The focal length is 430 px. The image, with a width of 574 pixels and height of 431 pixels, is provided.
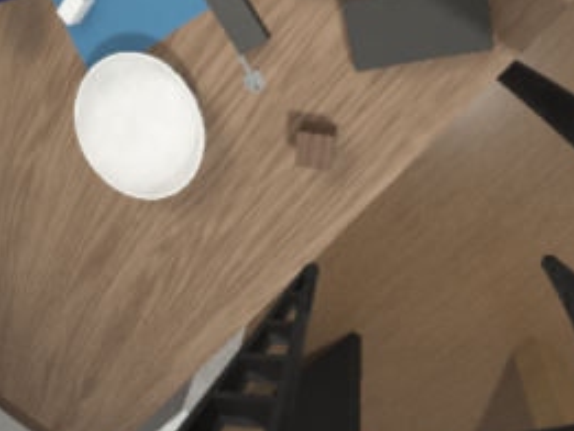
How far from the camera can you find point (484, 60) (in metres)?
0.401

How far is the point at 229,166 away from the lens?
52.0 cm

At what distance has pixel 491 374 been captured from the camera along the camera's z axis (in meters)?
1.936

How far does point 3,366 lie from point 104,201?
2.383 ft

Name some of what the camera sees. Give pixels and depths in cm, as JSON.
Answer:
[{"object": "cube", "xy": [315, 146], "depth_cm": 44.6}, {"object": "block", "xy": [234, 12], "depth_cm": 40.9}, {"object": "key", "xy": [251, 78], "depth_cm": 45.7}, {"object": "box", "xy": [418, 25], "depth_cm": 37.8}]

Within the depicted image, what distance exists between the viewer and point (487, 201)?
1.465 meters

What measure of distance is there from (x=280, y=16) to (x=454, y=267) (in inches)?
57.03

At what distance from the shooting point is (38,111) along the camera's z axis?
1.758 ft

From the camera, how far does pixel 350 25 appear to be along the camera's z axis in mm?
392

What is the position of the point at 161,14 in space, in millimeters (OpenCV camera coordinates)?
(-150, -218, 442)

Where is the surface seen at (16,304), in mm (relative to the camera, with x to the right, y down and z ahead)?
(-559, 189, 769)

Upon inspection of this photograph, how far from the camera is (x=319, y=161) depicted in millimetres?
454

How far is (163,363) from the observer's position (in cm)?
74.8
